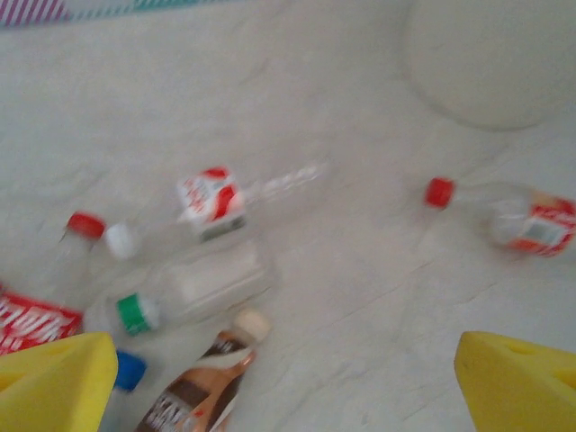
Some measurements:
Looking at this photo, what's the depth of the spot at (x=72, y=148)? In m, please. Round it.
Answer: 0.39 m, roughly.
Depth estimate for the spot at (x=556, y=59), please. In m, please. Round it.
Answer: The spot at (x=556, y=59) sits about 0.33 m away.
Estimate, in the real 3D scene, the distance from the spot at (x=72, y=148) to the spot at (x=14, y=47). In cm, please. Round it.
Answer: Looks like 18 cm.
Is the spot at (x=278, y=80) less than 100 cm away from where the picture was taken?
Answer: yes
